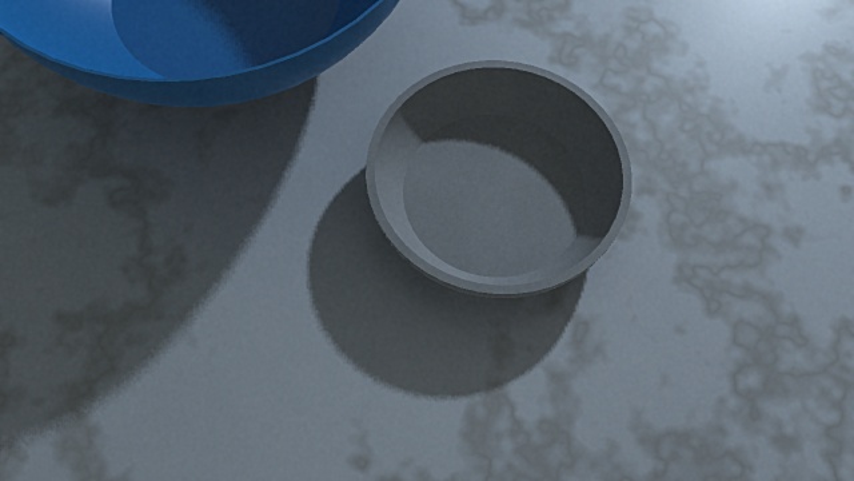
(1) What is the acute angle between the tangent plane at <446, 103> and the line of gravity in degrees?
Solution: About 39 deg
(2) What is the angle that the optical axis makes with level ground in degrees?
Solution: About 65 deg
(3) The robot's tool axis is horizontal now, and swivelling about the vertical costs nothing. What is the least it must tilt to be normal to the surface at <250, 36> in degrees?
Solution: About 90 deg
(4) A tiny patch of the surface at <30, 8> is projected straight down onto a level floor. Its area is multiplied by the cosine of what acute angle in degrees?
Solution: About 54 deg
